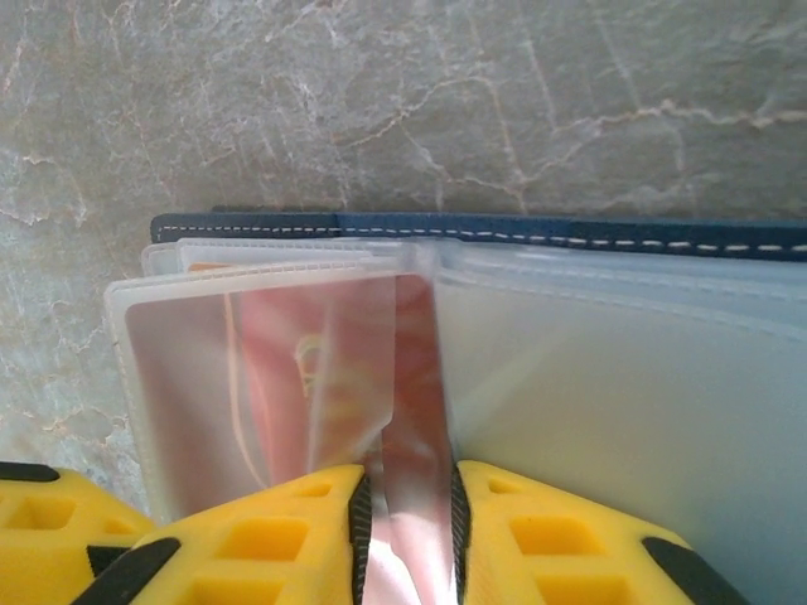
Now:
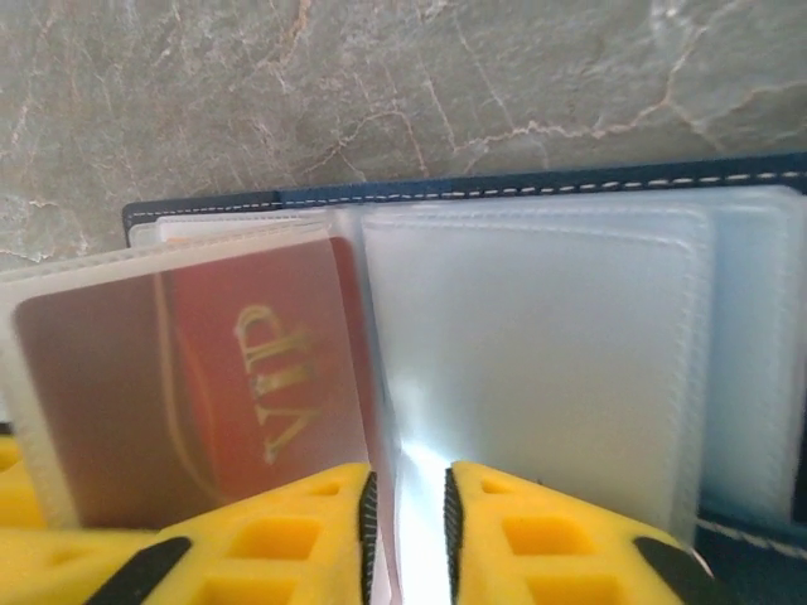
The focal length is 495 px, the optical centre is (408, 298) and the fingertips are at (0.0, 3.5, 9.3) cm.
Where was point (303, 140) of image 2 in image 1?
[354, 106]
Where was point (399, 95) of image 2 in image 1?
[485, 56]
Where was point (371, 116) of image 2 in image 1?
[446, 82]
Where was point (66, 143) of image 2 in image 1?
[65, 93]
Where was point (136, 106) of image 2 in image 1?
[150, 54]
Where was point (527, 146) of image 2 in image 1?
[656, 132]
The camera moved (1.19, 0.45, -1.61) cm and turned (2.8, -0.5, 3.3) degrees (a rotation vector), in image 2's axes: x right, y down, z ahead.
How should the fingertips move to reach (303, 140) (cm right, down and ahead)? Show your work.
Same point in image 1: (354, 106)
Lens distortion: small
With the camera's turn undone = (354, 106) rotated by (-2.8, 0.5, -3.3) degrees = (349, 137)
Parallax in x = 349 − 303 = 46 px
Pixels from centre = 349 − 408 = -59 px
Depth = (focal length × move right − pixels from centre × move ahead) ÷ parallax = (495 × 1.19 − (-59) × (-1.61)) ÷ 46 = (589.05 − 94.99) ÷ 46 = 494.06 ÷ 46 = 10.7 cm
Right of the camera = (x − centre x) × depth ÷ focal length = (303 − 408) × 10.7 ÷ 495 = -2.3 cm
Down from the camera = (y − centre y) × depth ÷ focal length = (140 − 298) × 10.7 ÷ 495 = -3.4 cm
Offset = (right, down, depth) − fingertips = (-2.3, -3.4, 10.7) − (0.0, 3.5, 9.3) = (-2.3, -6.9, 1.4) cm
Is that point where the fingertips would close? no
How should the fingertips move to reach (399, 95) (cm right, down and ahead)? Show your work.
Same point in image 1: (485, 56)
Lens distortion: small
With the camera's turn undone = (485, 56) rotated by (-2.8, 0.5, -3.3) degrees = (475, 81)
Parallax in x = 475 − 399 = 76 px
Pixels from centre = 475 − 408 = 67 px
Depth = (focal length × move right − pixels from centre × move ahead) ÷ parallax = (495 × 1.19 − 67 × (-1.61)) ÷ 76 = (589.05 − (-107.87)) ÷ 76 = 696.92 ÷ 76 = 9.2 cm
Right of the camera = (x − centre x) × depth ÷ focal length = (399 − 408) × 9.2 ÷ 495 = -0.2 cm
Down from the camera = (y − centre y) × depth ÷ focal length = (95 − 298) × 9.2 ÷ 495 = -3.8 cm
Offset = (right, down, depth) − fingertips = (-0.2, -3.8, 9.2) − (0.0, 3.5, 9.3) = (-0.2, -7.3, -0.1) cm
Is that point where the fingertips would close? no
